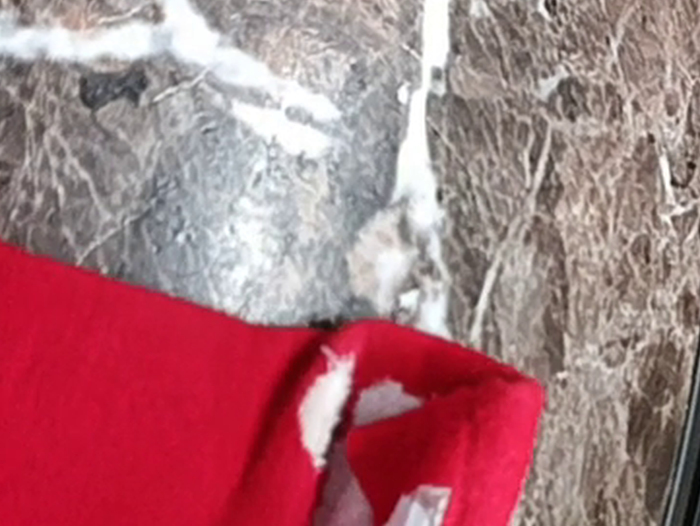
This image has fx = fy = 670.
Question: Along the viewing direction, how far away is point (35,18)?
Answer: Its depth is about 0.070 meters.

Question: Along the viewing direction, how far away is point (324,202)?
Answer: Its depth is about 0.091 meters.

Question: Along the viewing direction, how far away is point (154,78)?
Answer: Its depth is about 0.078 meters.

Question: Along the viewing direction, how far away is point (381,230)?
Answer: Its depth is about 0.096 meters.

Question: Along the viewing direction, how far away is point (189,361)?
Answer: Its depth is about 0.073 meters.

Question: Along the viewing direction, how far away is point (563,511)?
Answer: Its depth is about 0.118 meters.

